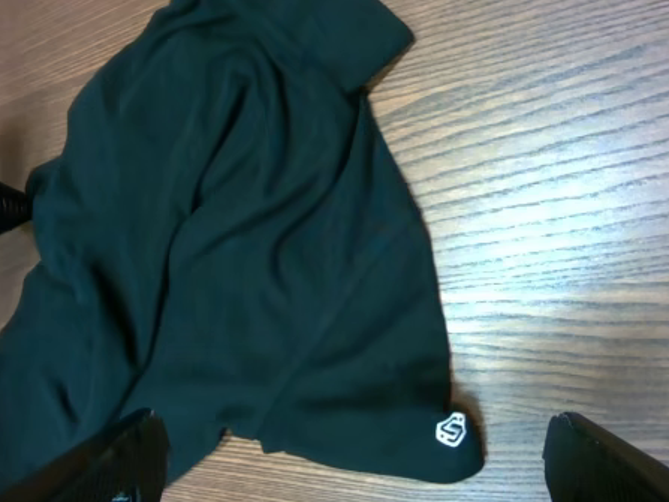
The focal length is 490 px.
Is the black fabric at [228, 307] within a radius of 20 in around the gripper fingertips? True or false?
true
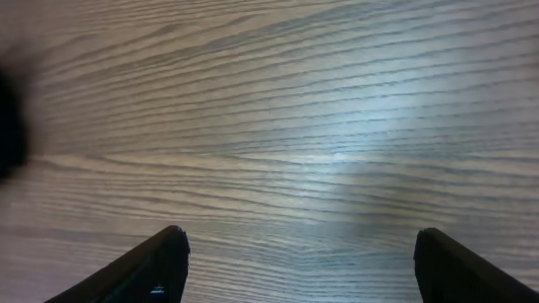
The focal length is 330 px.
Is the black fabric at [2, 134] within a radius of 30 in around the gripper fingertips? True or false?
true
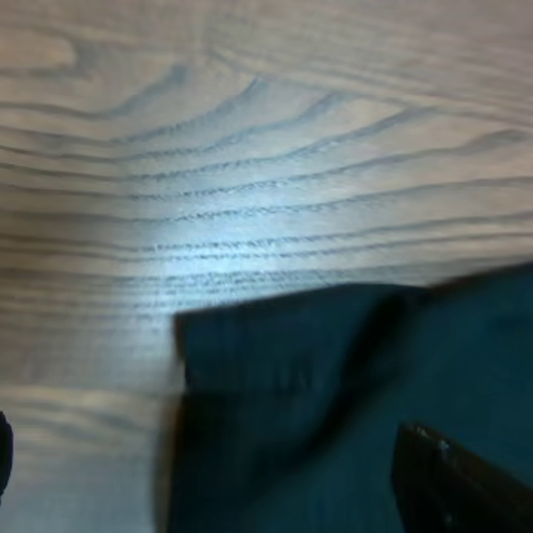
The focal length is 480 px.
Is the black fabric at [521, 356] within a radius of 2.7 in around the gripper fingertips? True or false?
false
